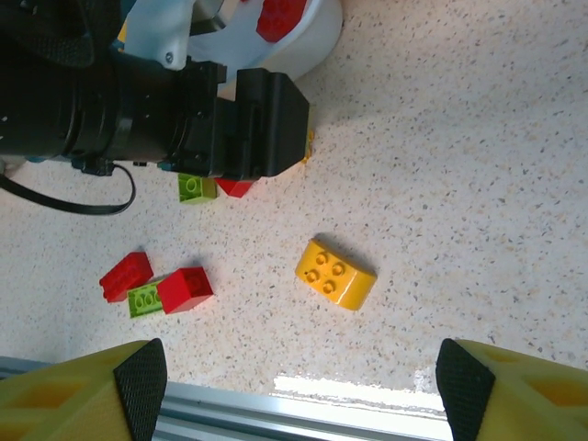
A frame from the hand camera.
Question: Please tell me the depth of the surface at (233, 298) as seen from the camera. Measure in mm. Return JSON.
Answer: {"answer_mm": 346}

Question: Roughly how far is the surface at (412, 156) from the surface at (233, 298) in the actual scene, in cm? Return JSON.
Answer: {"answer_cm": 20.6}

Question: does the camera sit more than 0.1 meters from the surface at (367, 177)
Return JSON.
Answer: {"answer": true}

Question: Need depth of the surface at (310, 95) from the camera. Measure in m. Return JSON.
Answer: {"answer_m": 0.320}

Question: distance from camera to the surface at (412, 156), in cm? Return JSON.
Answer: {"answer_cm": 27.3}

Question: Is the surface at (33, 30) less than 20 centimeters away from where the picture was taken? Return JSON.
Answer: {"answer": true}

